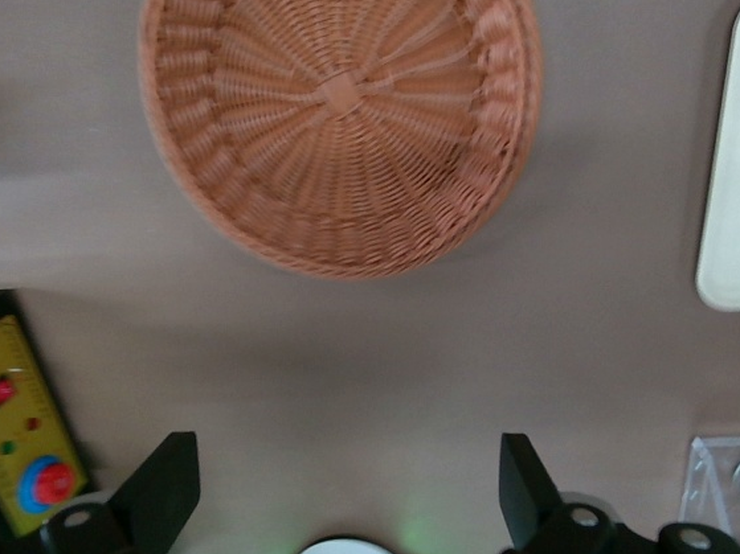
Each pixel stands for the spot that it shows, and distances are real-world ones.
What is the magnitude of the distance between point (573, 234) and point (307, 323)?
0.877ft

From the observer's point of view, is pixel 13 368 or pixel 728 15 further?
pixel 13 368

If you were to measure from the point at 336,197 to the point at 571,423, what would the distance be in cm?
33.9

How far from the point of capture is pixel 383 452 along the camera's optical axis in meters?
0.579

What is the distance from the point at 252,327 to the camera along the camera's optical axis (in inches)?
20.86

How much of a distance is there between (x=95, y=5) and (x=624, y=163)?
45.0 centimetres

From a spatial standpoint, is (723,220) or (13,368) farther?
(13,368)

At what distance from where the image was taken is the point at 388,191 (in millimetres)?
443

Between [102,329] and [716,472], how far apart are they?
0.672 metres

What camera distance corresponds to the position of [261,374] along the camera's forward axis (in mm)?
554

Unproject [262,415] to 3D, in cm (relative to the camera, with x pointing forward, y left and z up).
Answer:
(57.7, 11.9, -15.5)

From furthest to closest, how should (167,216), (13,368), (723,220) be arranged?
(13,368), (167,216), (723,220)

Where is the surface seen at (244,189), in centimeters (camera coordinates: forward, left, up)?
(44.9, 10.8, 7.6)

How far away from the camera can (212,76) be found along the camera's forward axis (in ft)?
1.385

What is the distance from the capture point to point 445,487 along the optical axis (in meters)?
0.590

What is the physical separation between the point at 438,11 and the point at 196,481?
0.361m

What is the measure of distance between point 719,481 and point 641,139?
39.0cm

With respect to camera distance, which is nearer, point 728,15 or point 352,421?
point 728,15

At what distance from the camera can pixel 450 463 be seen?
1.883ft

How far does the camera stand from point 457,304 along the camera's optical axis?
1.611 feet

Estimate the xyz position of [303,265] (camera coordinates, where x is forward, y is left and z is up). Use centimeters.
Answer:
(43.5, 5.5, 1.0)

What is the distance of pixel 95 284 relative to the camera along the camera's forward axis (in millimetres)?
531

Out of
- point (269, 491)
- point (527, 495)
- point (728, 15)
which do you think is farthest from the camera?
point (269, 491)
